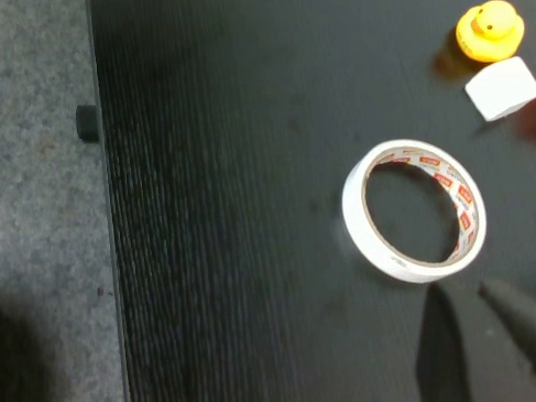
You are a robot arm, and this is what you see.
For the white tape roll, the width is 0.091 metres.
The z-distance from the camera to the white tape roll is 0.456 metres.
